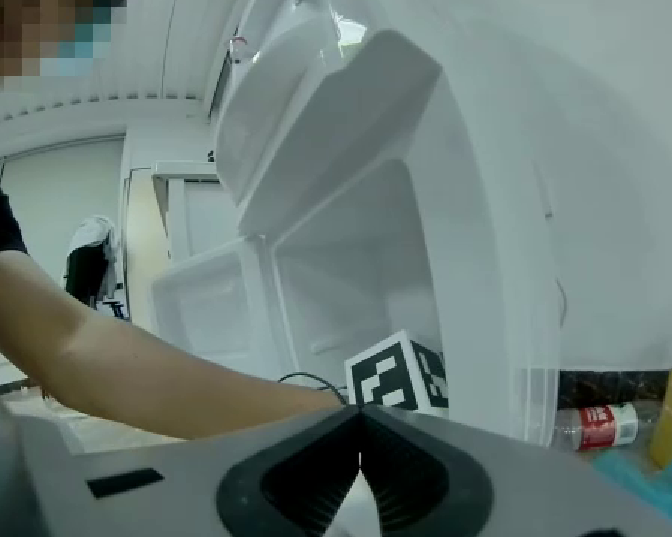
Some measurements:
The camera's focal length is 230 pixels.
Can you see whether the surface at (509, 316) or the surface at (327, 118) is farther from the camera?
The surface at (327, 118) lies farther out.

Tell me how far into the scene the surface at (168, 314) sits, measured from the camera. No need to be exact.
Looks like 39cm.

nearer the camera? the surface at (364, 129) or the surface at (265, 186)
That's the surface at (364, 129).

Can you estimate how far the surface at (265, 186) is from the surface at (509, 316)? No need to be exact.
Just about 19cm.

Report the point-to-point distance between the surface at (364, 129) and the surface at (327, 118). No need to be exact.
It's about 2cm.

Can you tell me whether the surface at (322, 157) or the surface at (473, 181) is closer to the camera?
The nearer one is the surface at (473, 181).

